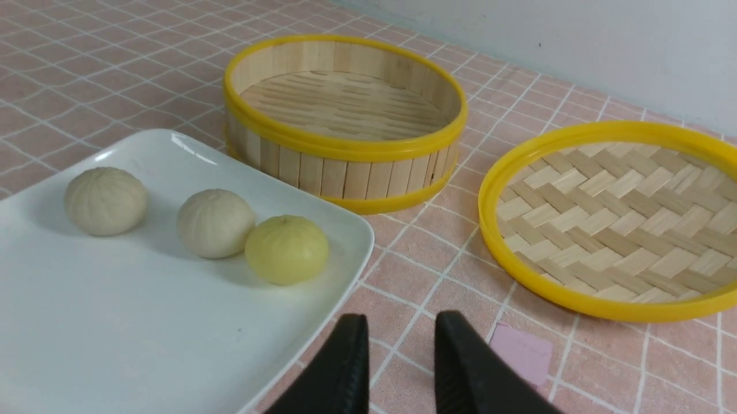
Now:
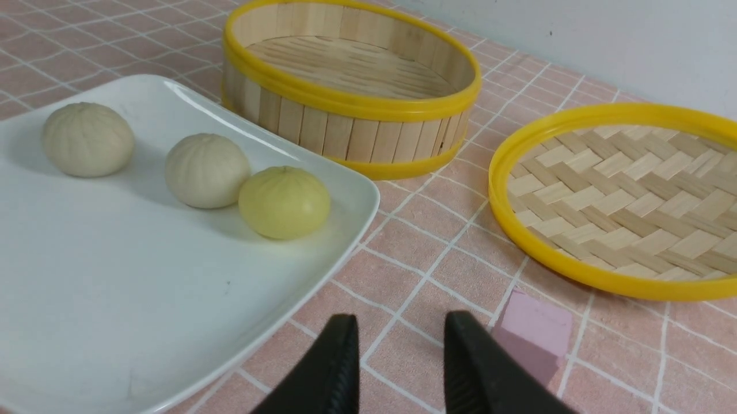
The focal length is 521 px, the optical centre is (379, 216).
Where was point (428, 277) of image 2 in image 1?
[422, 309]
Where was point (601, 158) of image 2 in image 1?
[586, 177]
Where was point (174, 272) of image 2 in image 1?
[191, 323]
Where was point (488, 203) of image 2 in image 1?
[479, 230]
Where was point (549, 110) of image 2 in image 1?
[539, 125]
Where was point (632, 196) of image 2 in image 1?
[615, 215]
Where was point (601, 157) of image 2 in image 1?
[586, 176]
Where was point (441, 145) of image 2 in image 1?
[432, 176]
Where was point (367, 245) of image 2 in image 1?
[365, 281]
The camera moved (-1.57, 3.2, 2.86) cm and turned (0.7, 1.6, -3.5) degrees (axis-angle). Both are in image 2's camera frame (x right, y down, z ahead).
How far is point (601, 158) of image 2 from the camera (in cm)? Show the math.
In image 1: (586, 177)
Lens distortion: small
Without the rotation = (586, 177) rotated by (-0.7, -1.6, 3.5) degrees = (571, 196)
Shift in y = 196 - 158 = 38 px
Pixels from centre = 196 - 216 = -20 px
Depth = (focal length * move down - pixels from centre * move ahead) / shift = (521 * 3.2 - (-20) * 2.86) / 38 = (1667.2 - (-57.2)) / 38 = 1724.4 / 38 = 45.4 cm
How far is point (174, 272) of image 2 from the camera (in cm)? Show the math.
In image 1: (191, 323)
Lens distortion: small
Without the rotation = (191, 323) rotated by (-0.7, -1.6, 3.5) degrees = (167, 319)
Shift in y = 319 - 272 = 47 px
Pixels from centre = 319 - 216 = 103 px
Depth = (focal length * move down - pixels from centre * move ahead) / shift = (521 * 3.2 - 103 * 2.86) / 47 = (1667.2 - 294.58) / 47 = 1372.62 / 47 = 29.2 cm
